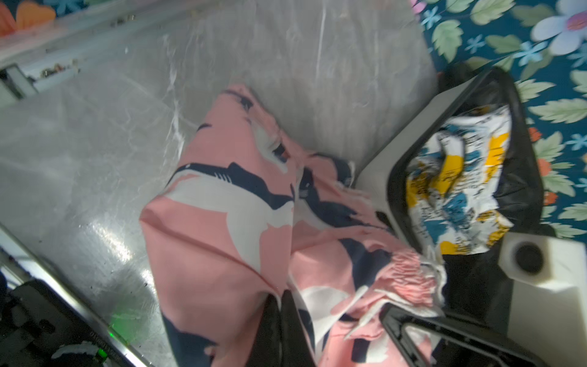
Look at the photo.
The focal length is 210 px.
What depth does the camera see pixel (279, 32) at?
Pixel (279, 32) lies at roughly 31.0 cm from the camera.
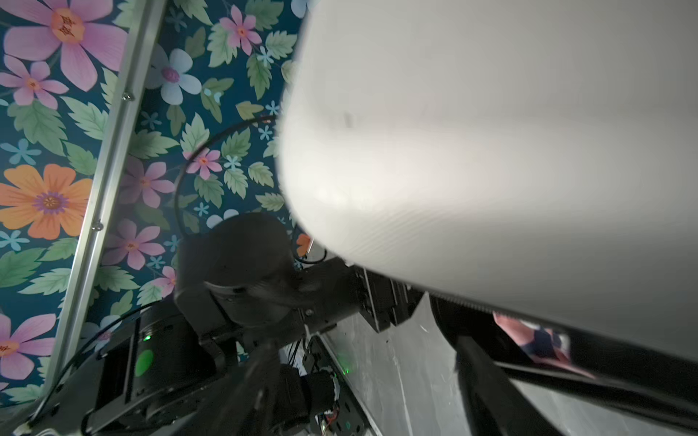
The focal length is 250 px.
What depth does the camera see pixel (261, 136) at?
Pixel (261, 136) lies at roughly 56.3 cm from the camera.
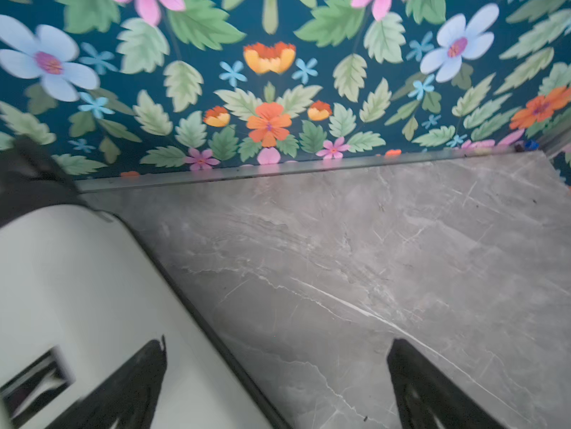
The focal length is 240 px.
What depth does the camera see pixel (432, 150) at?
Pixel (432, 150) lies at roughly 49.0 cm from the camera.
